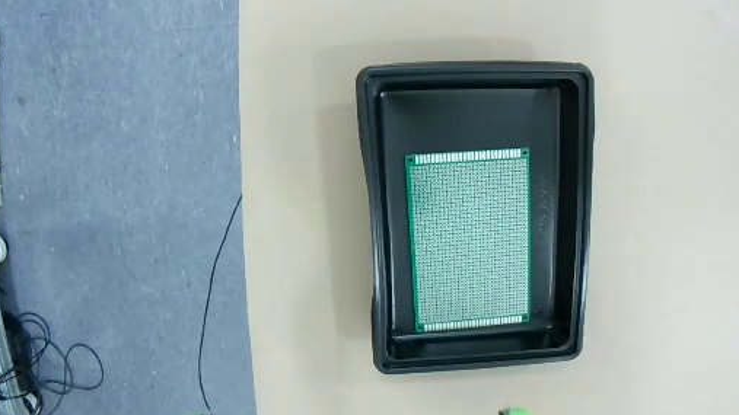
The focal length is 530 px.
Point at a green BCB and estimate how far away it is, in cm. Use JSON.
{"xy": [471, 239], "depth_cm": 33.3}
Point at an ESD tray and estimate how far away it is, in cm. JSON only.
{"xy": [474, 74], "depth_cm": 27.6}
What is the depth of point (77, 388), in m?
1.386
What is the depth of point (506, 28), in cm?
29.7
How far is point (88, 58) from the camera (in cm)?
111.7
